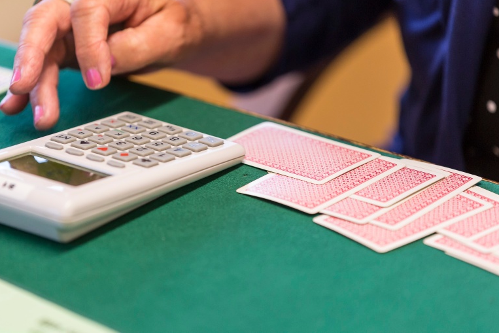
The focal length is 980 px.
the playing card located at [409, 230] major axis length ... 9.0 centimeters
